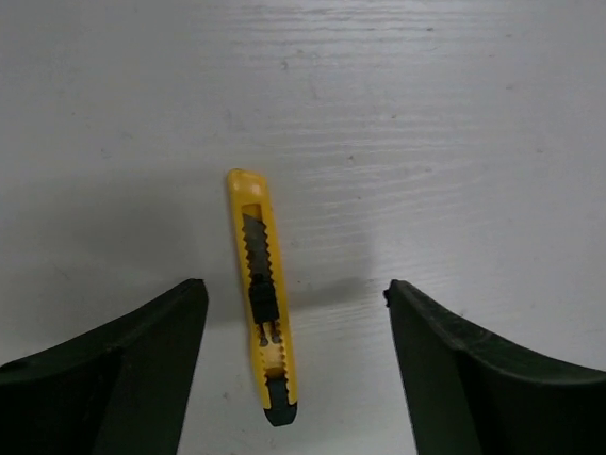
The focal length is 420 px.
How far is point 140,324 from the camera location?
0.100 meters

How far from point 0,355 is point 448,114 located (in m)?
0.185

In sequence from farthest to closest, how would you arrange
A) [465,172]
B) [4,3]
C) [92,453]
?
[465,172], [4,3], [92,453]

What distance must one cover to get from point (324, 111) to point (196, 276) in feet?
0.245

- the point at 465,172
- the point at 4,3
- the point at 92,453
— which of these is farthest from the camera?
the point at 465,172

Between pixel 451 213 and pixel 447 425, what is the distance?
0.302ft

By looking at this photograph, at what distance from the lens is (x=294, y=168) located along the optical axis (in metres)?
0.148

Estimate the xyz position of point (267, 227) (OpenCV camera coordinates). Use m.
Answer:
(-0.012, 0.000, 0.148)

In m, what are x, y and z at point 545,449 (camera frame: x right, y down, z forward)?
(0.033, 0.030, 0.055)

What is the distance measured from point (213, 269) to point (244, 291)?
0.56 inches

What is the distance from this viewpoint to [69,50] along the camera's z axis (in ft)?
0.427

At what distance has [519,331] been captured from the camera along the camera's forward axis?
0.588ft

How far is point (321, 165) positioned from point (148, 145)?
0.059 meters

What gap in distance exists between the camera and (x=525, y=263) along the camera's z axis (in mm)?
171

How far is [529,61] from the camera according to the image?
0.150 m

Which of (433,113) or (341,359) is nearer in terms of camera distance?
(433,113)

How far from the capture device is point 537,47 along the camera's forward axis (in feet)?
0.489

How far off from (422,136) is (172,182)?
0.090 m

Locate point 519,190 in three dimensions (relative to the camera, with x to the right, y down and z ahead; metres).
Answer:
(0.085, -0.015, 0.162)

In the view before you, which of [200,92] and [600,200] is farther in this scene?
[600,200]

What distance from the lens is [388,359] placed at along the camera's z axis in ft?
0.569

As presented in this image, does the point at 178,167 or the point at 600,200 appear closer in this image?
the point at 178,167

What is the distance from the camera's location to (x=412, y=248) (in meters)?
0.162
